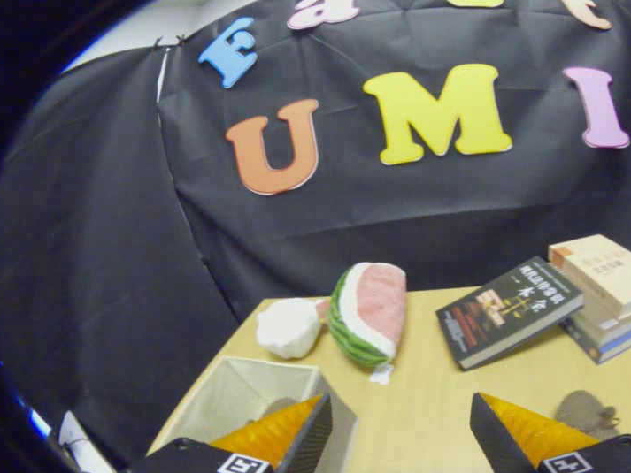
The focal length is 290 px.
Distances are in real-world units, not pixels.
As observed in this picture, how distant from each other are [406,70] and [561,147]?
0.48 metres

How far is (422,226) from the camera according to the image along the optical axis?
0.74 m

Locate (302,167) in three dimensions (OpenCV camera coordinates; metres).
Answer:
(-0.050, -0.235, 0.836)

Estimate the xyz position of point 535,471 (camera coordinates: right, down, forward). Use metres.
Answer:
(0.060, 0.085, 0.036)

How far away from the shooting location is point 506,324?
1.249ft

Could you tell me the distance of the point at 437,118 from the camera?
0.64 meters

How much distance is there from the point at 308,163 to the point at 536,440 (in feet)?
2.78

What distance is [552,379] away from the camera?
0.921ft

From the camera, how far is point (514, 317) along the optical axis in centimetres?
37.9

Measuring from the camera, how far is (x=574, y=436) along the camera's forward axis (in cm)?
4.5

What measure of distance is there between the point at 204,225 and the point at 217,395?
31.24 inches

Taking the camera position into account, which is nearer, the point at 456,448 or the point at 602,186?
the point at 456,448

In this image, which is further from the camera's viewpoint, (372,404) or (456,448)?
(372,404)

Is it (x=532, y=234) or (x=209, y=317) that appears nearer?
(x=532, y=234)

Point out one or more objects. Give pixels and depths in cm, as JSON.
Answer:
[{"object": "pale fabric storage box", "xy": [224, 392], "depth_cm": 38.7}, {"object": "watermelon-slice plush", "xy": [368, 313], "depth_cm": 49.6}, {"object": "dark book", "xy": [509, 310], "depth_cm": 39.9}, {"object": "white plush", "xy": [288, 327], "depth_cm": 56.0}, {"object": "wooden table", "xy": [410, 472], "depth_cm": 23.8}]

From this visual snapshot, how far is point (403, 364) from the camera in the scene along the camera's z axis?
1.542 ft

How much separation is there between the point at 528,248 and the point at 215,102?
119.4cm

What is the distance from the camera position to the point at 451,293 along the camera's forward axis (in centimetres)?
65.4
